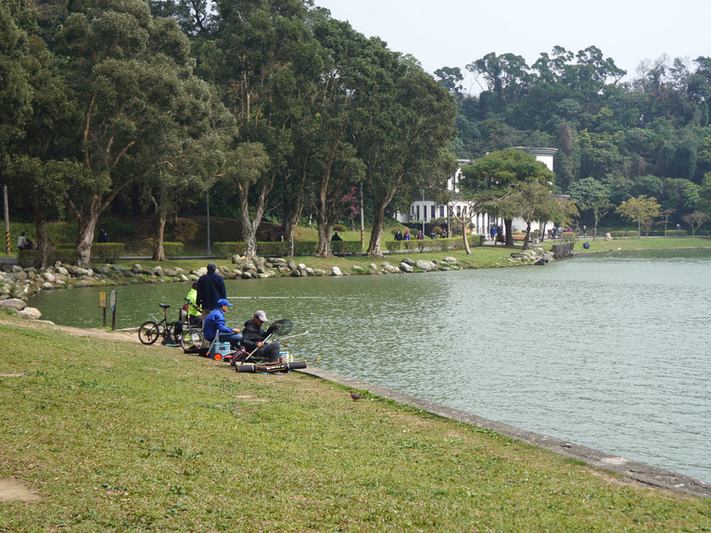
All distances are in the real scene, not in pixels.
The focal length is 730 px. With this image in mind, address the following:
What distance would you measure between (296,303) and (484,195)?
4382cm

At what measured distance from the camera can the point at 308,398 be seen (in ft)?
43.3

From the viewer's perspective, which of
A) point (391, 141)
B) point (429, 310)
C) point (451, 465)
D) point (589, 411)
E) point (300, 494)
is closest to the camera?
point (300, 494)

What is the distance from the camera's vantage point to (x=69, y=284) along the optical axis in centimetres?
3972

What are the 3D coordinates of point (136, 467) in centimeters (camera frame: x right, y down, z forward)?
(-224, 207, 759)

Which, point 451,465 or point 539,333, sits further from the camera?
point 539,333

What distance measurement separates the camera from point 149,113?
38.5 m

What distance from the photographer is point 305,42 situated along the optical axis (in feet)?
165

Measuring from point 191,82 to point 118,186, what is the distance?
7561 millimetres

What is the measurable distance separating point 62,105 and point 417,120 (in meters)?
26.6

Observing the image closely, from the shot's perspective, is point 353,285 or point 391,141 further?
point 391,141

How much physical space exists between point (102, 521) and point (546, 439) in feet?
23.1

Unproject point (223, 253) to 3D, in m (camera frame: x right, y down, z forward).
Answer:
(-9.28, -0.92, 51.96)

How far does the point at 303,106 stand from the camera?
50709mm

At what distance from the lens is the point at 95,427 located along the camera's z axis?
901cm

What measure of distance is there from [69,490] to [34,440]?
5.49ft

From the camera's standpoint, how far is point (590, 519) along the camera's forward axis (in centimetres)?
731

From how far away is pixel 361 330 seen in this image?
2553 centimetres

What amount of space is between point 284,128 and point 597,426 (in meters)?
40.7

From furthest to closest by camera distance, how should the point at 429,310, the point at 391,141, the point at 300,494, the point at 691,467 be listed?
the point at 391,141 > the point at 429,310 > the point at 691,467 > the point at 300,494

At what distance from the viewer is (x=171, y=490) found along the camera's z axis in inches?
276

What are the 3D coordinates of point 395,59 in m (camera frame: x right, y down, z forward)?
(3.03, -15.67, 55.24)

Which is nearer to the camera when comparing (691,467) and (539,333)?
(691,467)
